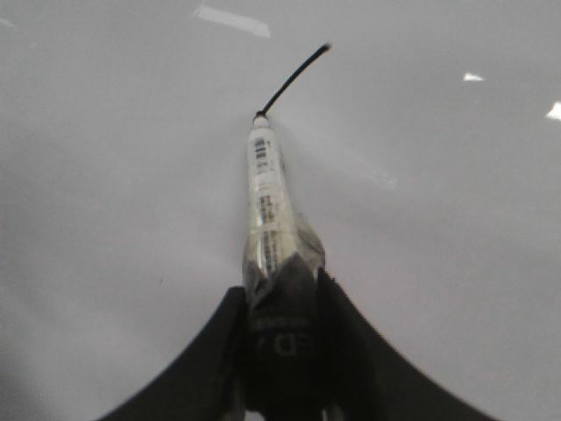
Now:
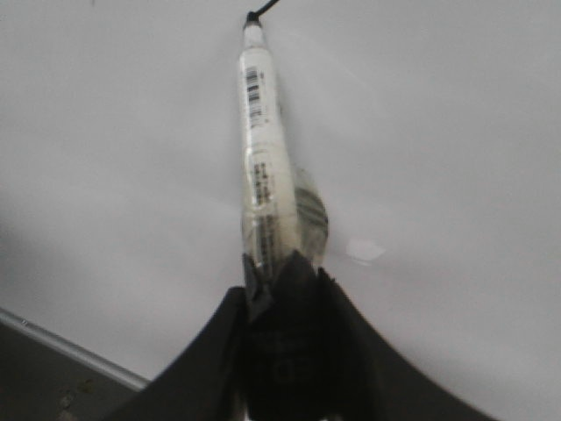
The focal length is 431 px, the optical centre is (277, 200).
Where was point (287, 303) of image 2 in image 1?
on the gripper
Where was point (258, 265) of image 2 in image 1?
moved
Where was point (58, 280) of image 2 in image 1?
out of view
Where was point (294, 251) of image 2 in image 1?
moved
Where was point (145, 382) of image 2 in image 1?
out of view
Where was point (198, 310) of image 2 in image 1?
out of view
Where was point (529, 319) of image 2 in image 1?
out of view
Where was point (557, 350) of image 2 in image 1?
out of view
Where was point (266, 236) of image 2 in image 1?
moved
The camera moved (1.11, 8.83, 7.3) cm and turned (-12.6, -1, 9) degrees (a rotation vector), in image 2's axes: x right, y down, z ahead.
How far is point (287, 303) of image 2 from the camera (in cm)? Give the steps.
In image 1: it moves with the camera, so can't triangulate
Depth by eye ≈ 10.1 cm
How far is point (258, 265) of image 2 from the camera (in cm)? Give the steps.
In image 1: it moved, so can't triangulate
Depth by eye ≈ 12.5 cm
